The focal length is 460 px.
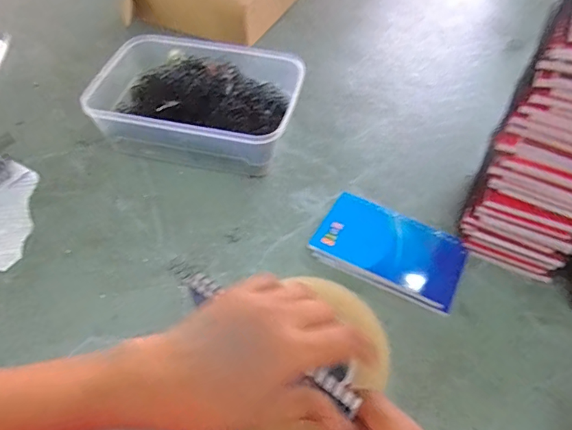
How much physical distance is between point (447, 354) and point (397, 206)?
0.17 metres

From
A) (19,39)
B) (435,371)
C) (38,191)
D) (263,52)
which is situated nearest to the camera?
(435,371)

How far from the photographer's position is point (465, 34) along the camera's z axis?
756mm

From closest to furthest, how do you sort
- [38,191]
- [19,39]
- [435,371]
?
[435,371] → [38,191] → [19,39]

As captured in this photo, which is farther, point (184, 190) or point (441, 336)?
point (184, 190)

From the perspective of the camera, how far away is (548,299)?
1.449 ft

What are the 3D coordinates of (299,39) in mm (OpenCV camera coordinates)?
(21, -272, 714)

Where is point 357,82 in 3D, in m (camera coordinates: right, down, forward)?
(0.102, -0.188, 0.654)

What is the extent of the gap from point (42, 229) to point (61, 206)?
1.33 inches

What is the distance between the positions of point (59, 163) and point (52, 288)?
174mm

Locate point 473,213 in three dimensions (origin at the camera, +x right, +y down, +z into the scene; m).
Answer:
(0.178, -0.002, 0.438)

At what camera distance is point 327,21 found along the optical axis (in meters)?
0.77

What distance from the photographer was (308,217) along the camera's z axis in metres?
0.50

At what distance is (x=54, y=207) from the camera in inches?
20.03

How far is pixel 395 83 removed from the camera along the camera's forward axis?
65.7 centimetres

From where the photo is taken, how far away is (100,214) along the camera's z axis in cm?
50.0

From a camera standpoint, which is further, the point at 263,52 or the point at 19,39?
the point at 19,39

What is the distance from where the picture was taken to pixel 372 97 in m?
0.64

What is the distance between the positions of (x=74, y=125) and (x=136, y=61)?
0.376 feet

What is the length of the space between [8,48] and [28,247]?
0.41m

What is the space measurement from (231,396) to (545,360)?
31.0 centimetres

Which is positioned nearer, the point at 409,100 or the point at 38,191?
the point at 38,191

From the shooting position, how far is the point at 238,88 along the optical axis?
57.0 centimetres
